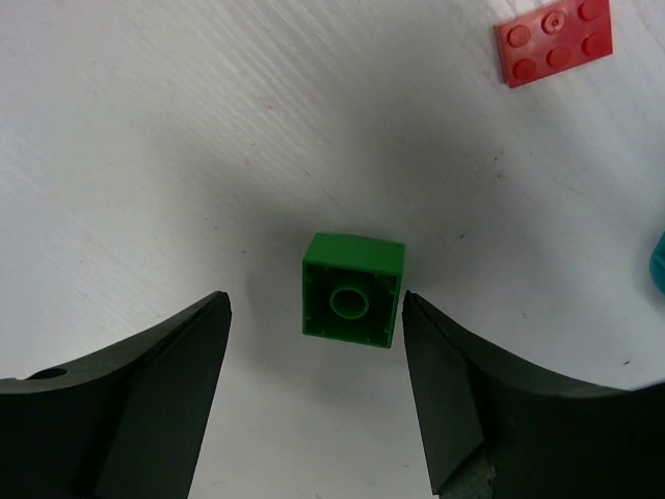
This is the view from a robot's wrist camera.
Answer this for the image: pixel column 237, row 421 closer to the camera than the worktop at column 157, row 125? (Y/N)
N

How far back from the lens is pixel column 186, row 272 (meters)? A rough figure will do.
approx. 0.18 meters

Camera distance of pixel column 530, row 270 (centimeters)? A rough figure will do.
approx. 14 centimeters

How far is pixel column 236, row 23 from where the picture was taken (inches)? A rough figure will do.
approx. 5 inches

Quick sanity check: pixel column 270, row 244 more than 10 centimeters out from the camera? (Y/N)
Y

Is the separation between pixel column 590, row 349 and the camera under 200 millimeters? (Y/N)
Y

